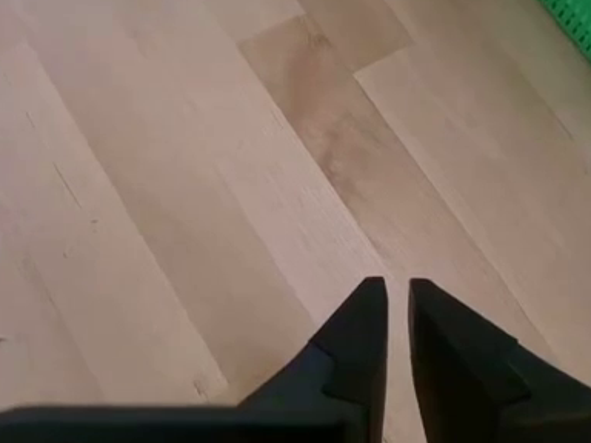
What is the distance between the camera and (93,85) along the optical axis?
0.272m

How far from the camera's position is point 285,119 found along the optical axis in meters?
0.270

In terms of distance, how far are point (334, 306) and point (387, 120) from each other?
0.107 m

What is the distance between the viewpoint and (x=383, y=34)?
29.0cm

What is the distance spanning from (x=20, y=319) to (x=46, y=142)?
8.6cm

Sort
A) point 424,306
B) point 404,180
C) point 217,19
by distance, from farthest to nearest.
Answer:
point 217,19 → point 404,180 → point 424,306

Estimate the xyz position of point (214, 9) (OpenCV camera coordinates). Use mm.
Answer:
(-45, -120, 290)

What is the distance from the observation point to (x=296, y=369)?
67mm

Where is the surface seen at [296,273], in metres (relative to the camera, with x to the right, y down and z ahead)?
(0.001, 0.025, 0.244)

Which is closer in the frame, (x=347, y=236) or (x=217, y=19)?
(x=347, y=236)

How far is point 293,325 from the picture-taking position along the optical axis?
9.29 inches

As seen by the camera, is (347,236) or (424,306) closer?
(424,306)

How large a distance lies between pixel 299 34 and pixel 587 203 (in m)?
0.189

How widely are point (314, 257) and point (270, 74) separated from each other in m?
0.106

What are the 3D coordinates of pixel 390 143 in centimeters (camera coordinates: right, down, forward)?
(5.2, -4.2, 26.8)

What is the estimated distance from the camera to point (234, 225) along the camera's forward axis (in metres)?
0.250

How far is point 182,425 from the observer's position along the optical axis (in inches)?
1.41

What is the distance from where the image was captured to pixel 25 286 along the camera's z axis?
0.238 metres

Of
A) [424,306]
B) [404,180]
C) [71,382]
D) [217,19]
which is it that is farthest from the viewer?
[217,19]

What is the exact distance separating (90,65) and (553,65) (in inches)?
10.46

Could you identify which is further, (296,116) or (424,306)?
(296,116)

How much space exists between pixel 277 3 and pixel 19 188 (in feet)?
0.551

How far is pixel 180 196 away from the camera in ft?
0.834
